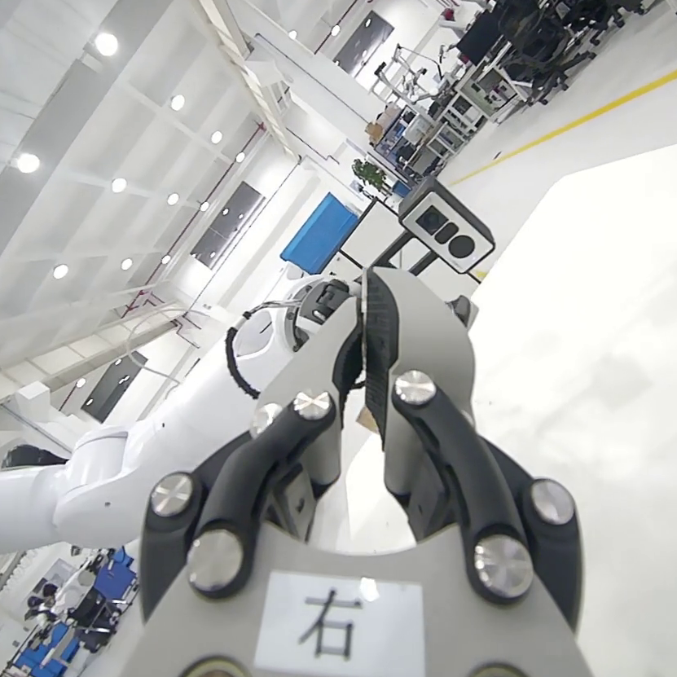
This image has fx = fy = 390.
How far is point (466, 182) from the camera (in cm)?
473.1
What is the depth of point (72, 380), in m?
5.27
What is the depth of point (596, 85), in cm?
300.0
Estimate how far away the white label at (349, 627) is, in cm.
6.0
